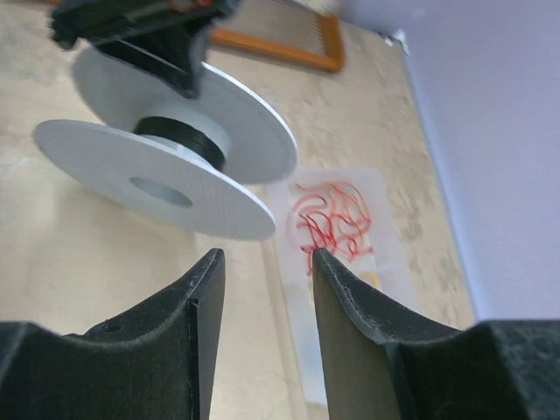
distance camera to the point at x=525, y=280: 62.1 cm
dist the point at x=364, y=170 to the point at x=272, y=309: 24.9 cm
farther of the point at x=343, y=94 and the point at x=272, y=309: The point at x=343, y=94
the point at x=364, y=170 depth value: 57.4 cm
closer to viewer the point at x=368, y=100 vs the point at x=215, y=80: The point at x=215, y=80
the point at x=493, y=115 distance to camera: 67.8 cm
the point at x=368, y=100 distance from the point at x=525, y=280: 40.7 cm
